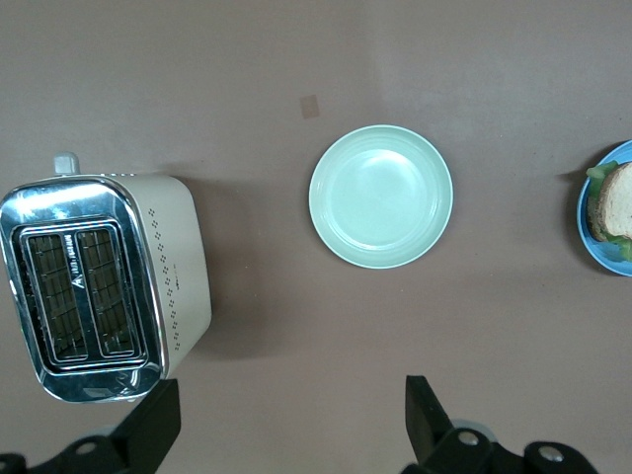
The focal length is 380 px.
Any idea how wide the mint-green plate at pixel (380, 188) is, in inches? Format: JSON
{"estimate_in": 7.8}

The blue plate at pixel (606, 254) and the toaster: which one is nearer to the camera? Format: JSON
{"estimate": "toaster"}

